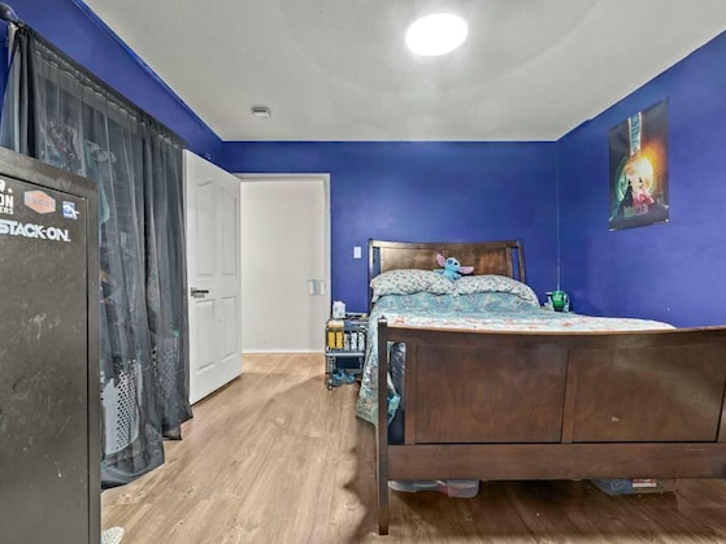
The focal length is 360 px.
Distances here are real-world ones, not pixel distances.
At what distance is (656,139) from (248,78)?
9.41 ft

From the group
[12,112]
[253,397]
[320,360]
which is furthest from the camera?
[320,360]

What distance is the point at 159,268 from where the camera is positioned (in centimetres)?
226

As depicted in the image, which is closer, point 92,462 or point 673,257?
point 92,462

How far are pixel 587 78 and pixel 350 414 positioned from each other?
2.91 m

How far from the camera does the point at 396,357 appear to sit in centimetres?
163

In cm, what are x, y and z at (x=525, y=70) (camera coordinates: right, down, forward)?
(108, -133, 237)

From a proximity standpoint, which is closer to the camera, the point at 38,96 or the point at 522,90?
the point at 38,96

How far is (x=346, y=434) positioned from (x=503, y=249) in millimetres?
2422

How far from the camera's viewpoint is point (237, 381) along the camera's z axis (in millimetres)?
3380

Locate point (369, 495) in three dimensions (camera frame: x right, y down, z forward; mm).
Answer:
(31, 1039, 1672)

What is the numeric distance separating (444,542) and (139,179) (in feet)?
7.82

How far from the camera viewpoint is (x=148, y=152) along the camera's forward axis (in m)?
2.22

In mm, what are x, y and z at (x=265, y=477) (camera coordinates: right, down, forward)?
(-492, 1039, 1830)

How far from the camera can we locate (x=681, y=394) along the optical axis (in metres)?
1.40

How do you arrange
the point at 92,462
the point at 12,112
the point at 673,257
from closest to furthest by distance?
1. the point at 92,462
2. the point at 12,112
3. the point at 673,257

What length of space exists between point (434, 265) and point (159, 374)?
2.50 meters

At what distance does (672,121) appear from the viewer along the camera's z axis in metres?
2.35

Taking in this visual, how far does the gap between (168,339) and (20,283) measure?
151cm

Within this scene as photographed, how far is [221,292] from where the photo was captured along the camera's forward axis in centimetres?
313

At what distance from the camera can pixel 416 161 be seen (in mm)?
3712

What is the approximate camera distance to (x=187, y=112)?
2970 millimetres
